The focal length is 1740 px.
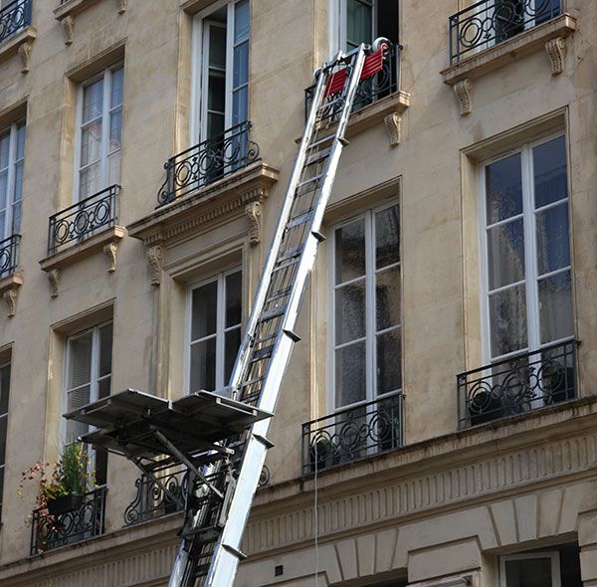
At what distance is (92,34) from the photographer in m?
23.1

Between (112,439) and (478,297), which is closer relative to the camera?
(112,439)

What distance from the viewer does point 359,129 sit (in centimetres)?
1814

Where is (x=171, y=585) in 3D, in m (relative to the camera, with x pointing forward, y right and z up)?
(12.87, -0.94, -2.17)

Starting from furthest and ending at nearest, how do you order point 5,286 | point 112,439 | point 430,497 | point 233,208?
point 5,286
point 233,208
point 430,497
point 112,439

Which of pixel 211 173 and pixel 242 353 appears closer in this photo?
pixel 242 353

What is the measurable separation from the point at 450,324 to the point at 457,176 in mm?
1524

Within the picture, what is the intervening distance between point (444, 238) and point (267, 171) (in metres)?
2.84

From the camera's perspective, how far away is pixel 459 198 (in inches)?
664

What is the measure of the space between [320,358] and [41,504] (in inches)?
187

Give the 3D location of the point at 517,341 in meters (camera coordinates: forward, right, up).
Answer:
(16.17, 2.04, -0.45)

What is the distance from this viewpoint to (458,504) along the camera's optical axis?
1566 centimetres

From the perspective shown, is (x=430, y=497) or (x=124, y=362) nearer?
(x=430, y=497)

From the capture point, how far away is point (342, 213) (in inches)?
719

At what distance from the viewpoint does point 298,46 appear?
19438 mm

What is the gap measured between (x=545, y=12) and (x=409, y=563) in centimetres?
551

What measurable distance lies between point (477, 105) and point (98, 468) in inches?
267

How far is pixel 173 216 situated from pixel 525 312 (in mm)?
5349

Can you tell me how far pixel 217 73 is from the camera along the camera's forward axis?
69.6 feet

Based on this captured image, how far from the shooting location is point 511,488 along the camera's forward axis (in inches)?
601

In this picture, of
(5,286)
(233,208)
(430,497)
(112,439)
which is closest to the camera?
(112,439)

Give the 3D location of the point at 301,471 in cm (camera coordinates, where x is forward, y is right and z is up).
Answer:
(1742, 3, -178)

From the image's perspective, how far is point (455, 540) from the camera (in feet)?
51.3
